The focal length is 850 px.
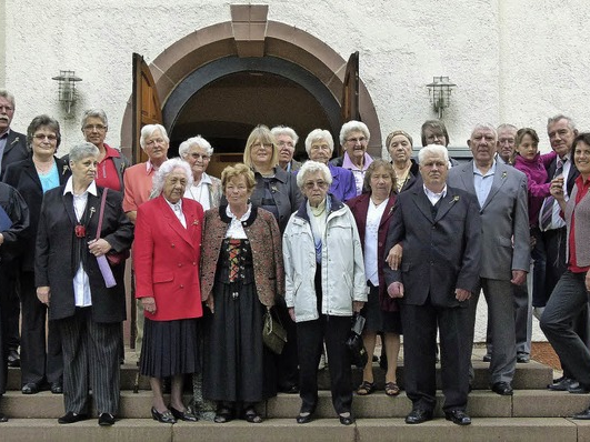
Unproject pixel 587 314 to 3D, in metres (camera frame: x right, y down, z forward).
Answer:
(2.26, 0.73, 6.62)

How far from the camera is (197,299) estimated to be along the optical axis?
19.0 feet

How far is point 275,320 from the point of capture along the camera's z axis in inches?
233

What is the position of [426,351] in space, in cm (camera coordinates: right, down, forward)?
(89, 89, 581)

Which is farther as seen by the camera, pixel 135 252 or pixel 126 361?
pixel 126 361

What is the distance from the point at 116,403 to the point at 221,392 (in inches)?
29.9

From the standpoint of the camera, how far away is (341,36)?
354 inches

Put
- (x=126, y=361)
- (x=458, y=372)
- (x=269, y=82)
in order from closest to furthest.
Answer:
(x=458, y=372)
(x=126, y=361)
(x=269, y=82)

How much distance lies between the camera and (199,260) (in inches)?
232

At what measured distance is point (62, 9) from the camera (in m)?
8.87

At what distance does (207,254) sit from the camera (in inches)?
230

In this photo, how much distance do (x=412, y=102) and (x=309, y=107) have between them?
4705mm

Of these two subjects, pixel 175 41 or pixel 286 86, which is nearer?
pixel 175 41

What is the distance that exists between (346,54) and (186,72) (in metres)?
1.73

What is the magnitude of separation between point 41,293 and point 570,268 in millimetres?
3692

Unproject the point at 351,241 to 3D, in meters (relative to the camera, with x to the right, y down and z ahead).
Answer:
(0.39, 0.14, 5.82)

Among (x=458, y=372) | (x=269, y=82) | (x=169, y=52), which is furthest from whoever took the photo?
(x=269, y=82)

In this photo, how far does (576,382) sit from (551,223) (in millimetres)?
1202

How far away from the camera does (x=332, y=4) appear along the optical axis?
899 cm

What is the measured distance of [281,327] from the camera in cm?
594

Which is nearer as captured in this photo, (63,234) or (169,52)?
(63,234)

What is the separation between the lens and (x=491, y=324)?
624 centimetres

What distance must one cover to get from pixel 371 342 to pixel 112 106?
14.1ft
